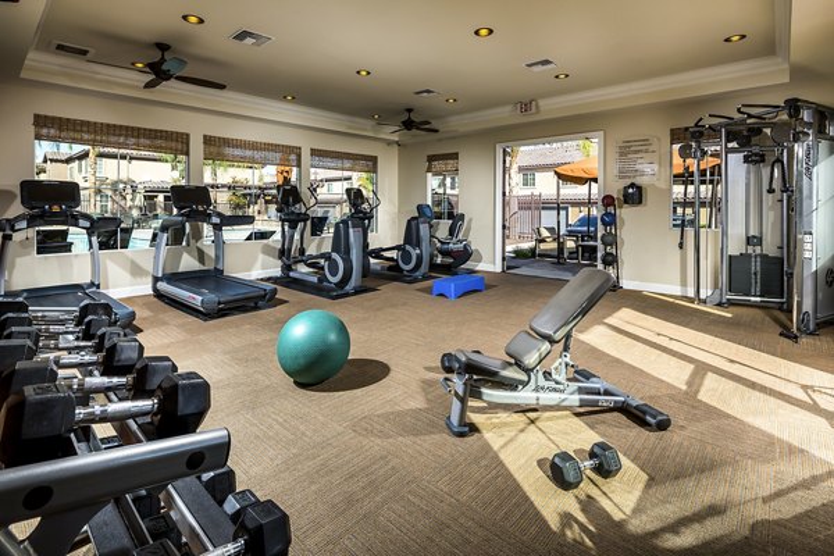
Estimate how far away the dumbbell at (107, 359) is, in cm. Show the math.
Endpoints: (40, 361), (138, 339)
Physical span ≈ 24.0 cm
Span in the image = sqrt((138 - 40)^2 + (361 - 339)^2) = 100 px
Focal length ≈ 470 px
Distance = focal length * physical span / span in the image = 470 * 24.0 / 100 = 112.8 cm
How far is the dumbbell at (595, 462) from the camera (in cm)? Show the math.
Endpoints: (550, 475), (619, 456)
Physical span ≈ 30.1 cm
Span in the image = sqrt((619 - 550)^2 + (475 - 456)^2) = 72 px
Distance = focal length * physical span / span in the image = 470 * 30.1 / 72 = 196.5 cm
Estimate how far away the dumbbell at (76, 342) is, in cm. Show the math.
Endpoints: (4, 333), (130, 335)
Physical span ≈ 35.1 cm
Span in the image = sqrt((130 - 4)^2 + (335 - 333)^2) = 126 px
Distance = focal length * physical span / span in the image = 470 * 35.1 / 126 = 130.9 cm
